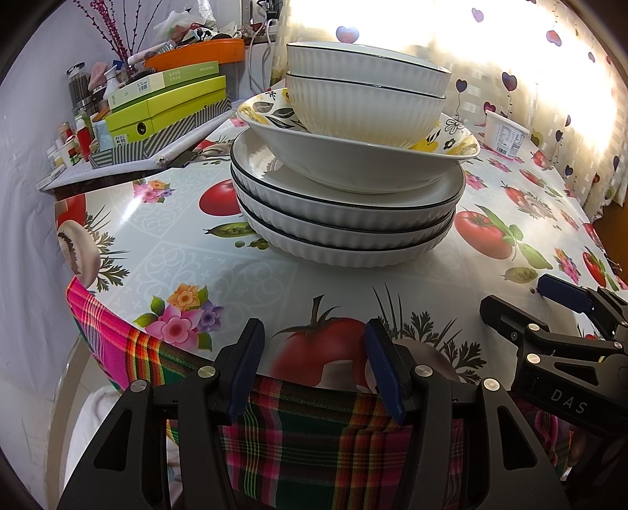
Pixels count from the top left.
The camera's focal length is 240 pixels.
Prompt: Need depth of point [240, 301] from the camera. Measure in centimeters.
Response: approximately 14.1 centimetres

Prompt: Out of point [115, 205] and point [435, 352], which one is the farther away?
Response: point [115, 205]

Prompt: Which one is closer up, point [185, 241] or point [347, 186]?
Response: point [347, 186]

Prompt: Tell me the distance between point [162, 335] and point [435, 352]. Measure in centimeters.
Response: approximately 15.9 centimetres

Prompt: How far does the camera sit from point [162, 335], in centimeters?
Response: approximately 12.0 centimetres

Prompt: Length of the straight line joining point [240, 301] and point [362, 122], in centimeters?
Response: approximately 12.8 centimetres

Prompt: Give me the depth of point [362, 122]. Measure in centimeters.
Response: approximately 12.0 centimetres

